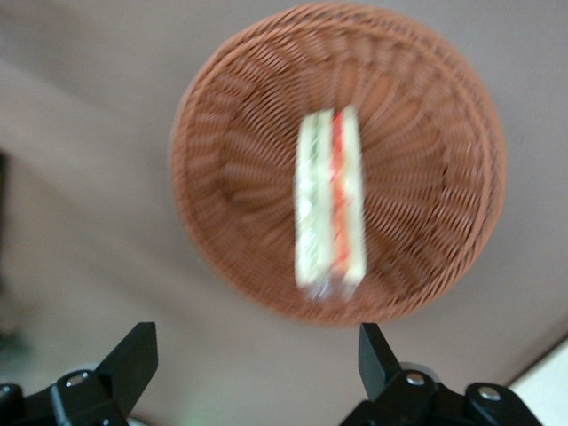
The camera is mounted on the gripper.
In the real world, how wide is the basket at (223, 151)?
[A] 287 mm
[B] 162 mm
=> A
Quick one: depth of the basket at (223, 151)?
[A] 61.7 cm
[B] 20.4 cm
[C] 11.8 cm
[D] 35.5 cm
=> D
